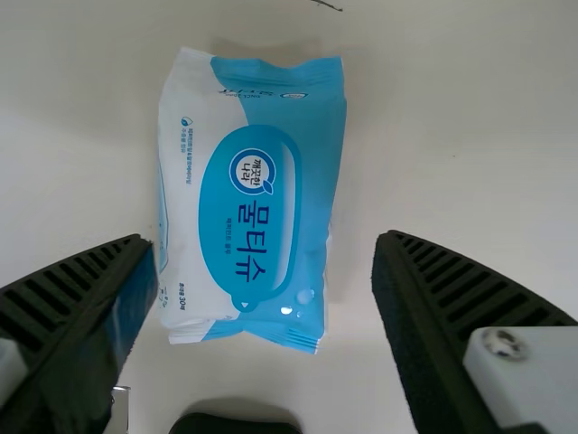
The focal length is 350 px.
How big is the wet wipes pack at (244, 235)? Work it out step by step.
Physical span ~ 13.1 cm
Endpoints: (239, 332), (255, 59)
Span in pixels = sqrt((255 - 239)**2 + (332 - 59)**2) = 273 px
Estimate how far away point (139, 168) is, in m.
0.191
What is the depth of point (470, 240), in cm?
20.9
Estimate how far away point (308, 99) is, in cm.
15.1
